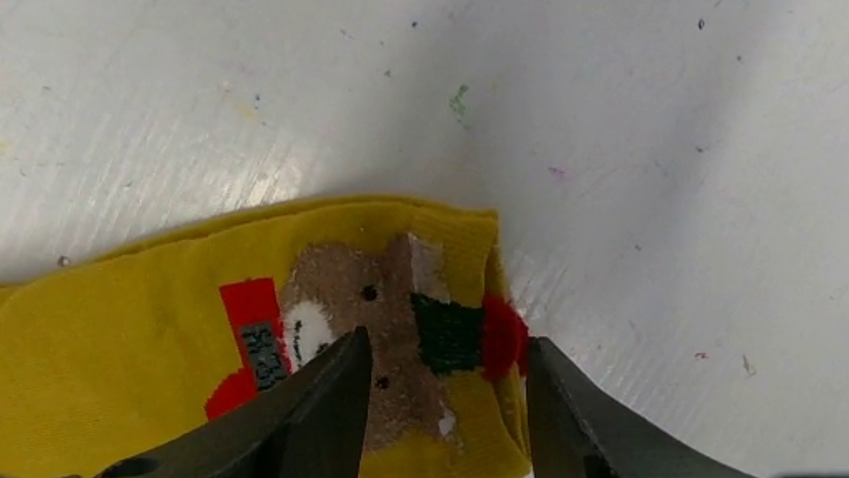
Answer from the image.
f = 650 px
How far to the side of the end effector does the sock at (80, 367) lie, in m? 0.083 metres to the left
